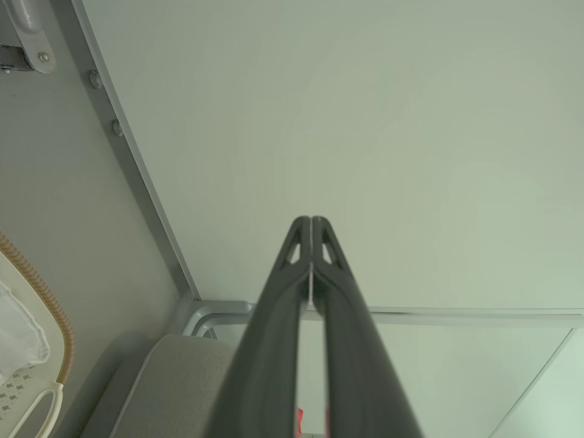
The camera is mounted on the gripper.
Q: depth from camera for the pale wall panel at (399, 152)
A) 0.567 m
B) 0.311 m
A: A)
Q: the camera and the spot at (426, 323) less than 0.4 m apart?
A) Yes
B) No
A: B)
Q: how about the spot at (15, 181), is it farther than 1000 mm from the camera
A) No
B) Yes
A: A)
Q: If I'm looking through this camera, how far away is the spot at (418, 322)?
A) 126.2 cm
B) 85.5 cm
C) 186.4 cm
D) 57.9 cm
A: B)
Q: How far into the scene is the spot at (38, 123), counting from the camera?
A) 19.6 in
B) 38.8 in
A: A)
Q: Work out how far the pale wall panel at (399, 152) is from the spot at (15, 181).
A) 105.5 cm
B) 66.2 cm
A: B)
